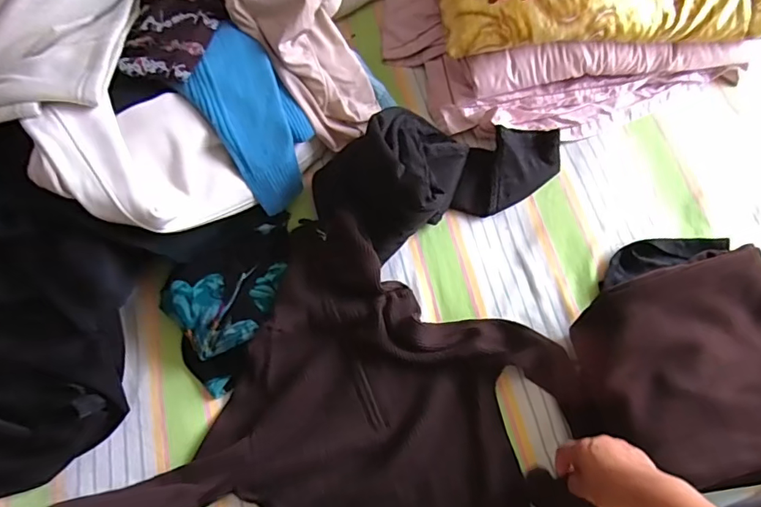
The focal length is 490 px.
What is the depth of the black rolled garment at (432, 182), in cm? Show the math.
Edges: (324, 223), (530, 132)
True size ≈ 34.7 cm
Size in pixels = √((530 − 324)² + (223 − 132)²) = 225 px
Depth = focal length × true size / size in pixels = 490 × 34.7 / 225 = 75.6 cm
